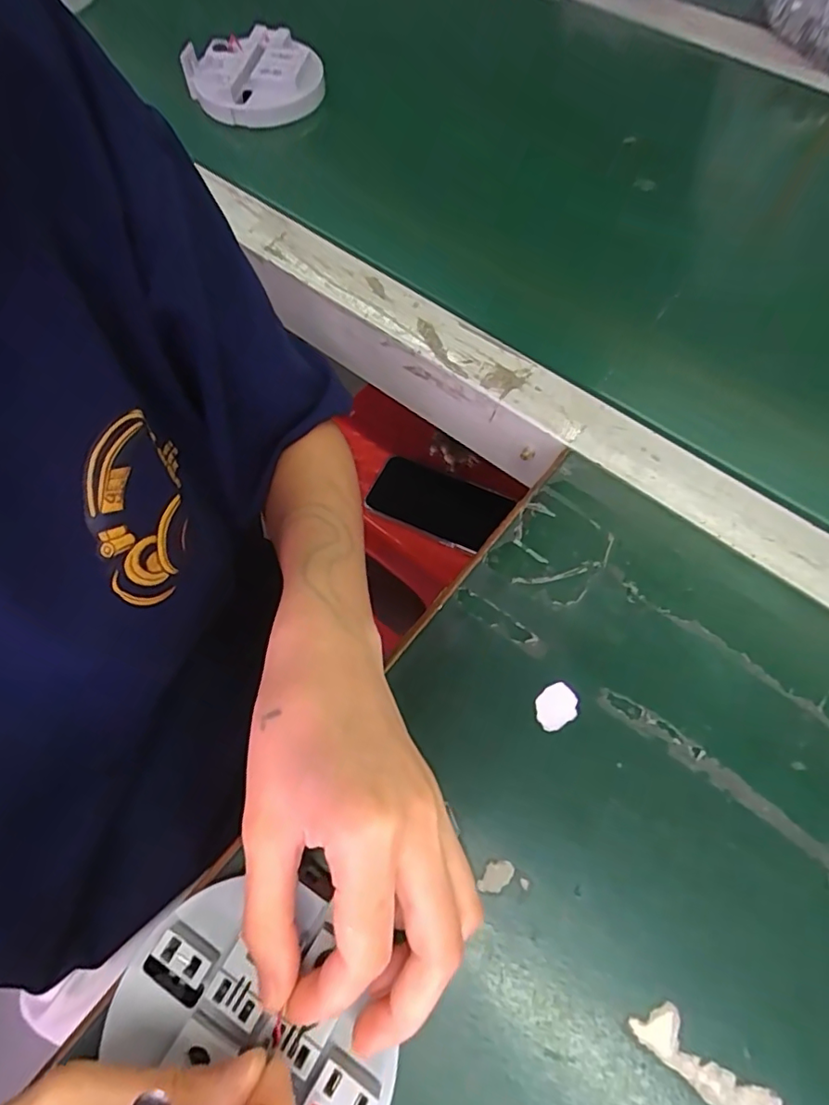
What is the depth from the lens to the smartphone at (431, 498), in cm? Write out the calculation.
Edges: (376, 479), (497, 528)
Real span across the line of sight ≈ 14.3 cm
Apparent span = √((497 - 376)² + (528 - 479)²) = 131 px
Focal length ≈ 560 px
Depth = focal length · real span / apparent span = 560 · 14.3 / 131 = 61.1 cm
